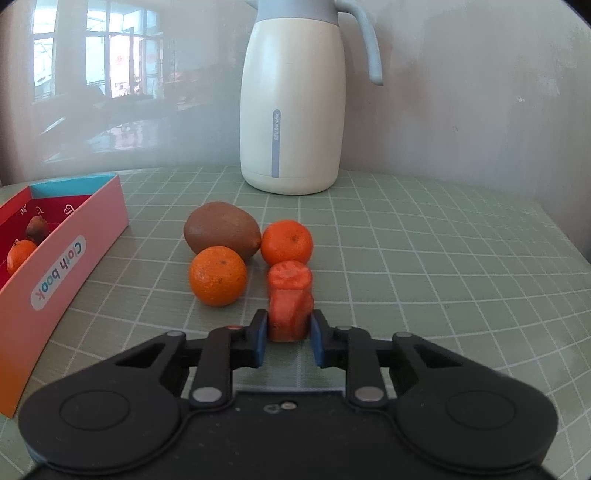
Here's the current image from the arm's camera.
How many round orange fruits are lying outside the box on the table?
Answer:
There are two round orange fruits outside the box.
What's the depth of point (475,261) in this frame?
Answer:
23.1 cm
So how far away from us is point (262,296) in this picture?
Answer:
18.9 cm
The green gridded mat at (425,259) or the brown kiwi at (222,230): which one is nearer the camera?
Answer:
The brown kiwi
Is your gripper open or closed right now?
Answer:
Partly open, with a gap between the fingers.
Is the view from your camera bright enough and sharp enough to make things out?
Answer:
Yes, the scene is evenly lit and mostly sharp, so things are easy to make out.
